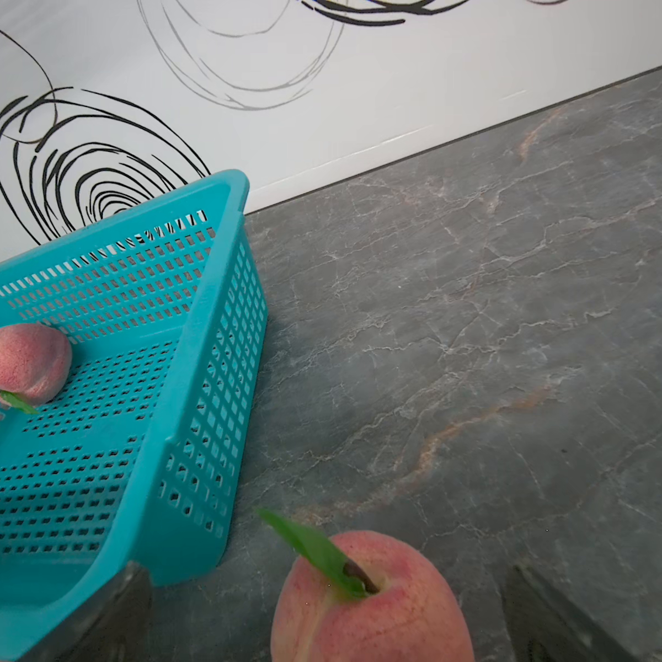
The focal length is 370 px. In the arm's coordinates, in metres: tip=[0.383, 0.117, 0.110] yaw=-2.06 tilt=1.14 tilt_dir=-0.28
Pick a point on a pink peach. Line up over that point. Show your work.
Pink peach: pixel (20, 359)
Where the gripper would land: (393, 565)
Offset right in the picture ≈ -0.326 m
Offset up in the picture ≈ 0.159 m
Picture right, in the arm's axes = (cos(yaw), sin(yaw)) = (cos(-2.06), sin(-2.06)) = (-0.470, -0.883)
Picture up, in the arm's axes = (-sin(yaw), cos(yaw)) = (0.883, -0.470)
Move = offset right · picture right + offset up · picture up = -0.326 · (-0.470, -0.883) + 0.159 · (0.883, -0.470) = (0.294, 0.213) m
New position = tip + move = (0.383, 0.117) + (0.294, 0.213) = (0.677, 0.330) m
Distance to move = √(0.294² + 0.213²) = 0.363 m
Lined up already (within 0.02 m)? 0.363 ≥ 0.02, so no
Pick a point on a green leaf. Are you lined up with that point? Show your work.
Green leaf: pixel (9, 396)
Where the gripper would land: (393, 565)
Offset right in the picture ≈ -0.345 m
Offset up in the picture ≈ 0.135 m
Picture right, in the arm's axes = (cos(yaw), sin(yaw)) = (cos(-2.06), sin(-2.06)) = (-0.470, -0.883)
Picture up, in the arm's axes = (-sin(yaw), cos(yaw)) = (0.883, -0.470)
Move = offset right · picture right + offset up · picture up = -0.345 · (-0.470, -0.883) + 0.135 · (0.883, -0.470) = (0.281, 0.241) m
New position = tip + move = (0.383, 0.117) + (0.281, 0.241) = (0.664, 0.358) m
Distance to move = √(0.281² + 0.241²) = 0.370 m
Lined up (within 0.02 m)? 0.370 ≥ 0.02, so no
